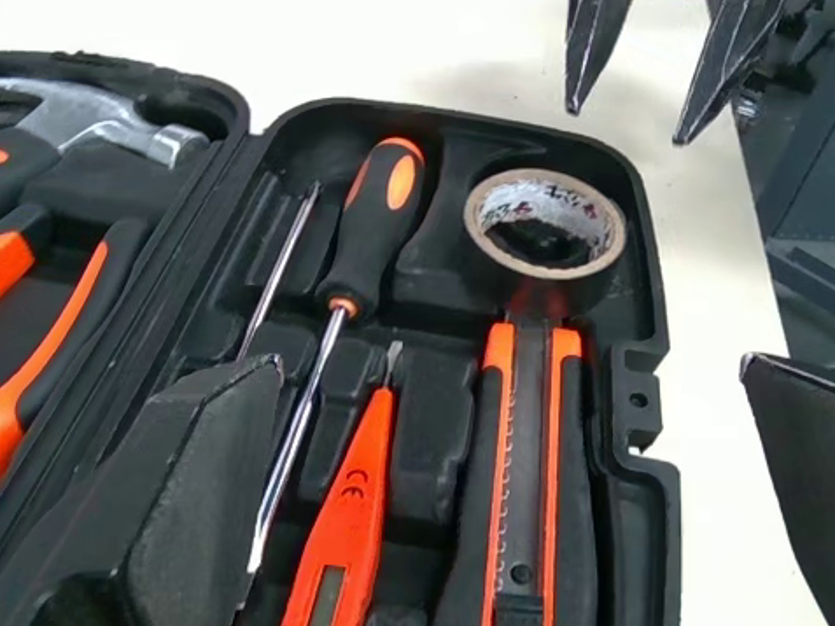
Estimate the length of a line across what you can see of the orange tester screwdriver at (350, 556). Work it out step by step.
True span ~ 1.7 cm
Edges: (306, 543), (377, 564)
Span in the image = sqrt((377 - 306)**2 + (564 - 543)**2) = 74 px
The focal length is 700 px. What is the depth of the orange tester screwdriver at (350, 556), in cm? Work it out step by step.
Depth = focal length * true span / span in the image = 700 * 1.7 / 74 = 16.1 cm
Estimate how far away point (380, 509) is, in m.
0.170
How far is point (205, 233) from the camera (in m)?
0.212
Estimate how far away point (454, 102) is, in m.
0.307
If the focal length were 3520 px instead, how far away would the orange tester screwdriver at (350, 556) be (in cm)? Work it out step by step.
Depth = focal length * true span / span in the image = 3520 * 1.7 / 74 = 80.9 cm
